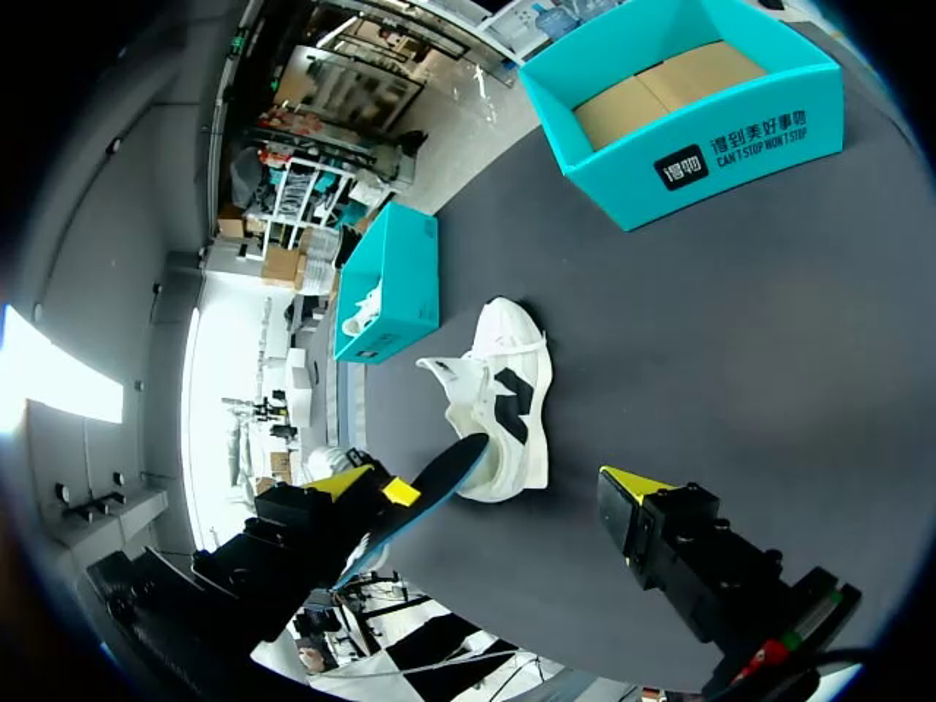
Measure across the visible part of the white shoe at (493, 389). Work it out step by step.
Real span: about 23.1 cm
Edges: (475, 333), (526, 487)
Span in pixels = sqrt((526 - 475)^2 + (487 - 333)^2) = 162 px
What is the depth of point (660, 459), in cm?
29.2
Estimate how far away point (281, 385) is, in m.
3.48
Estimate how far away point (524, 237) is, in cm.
48.2
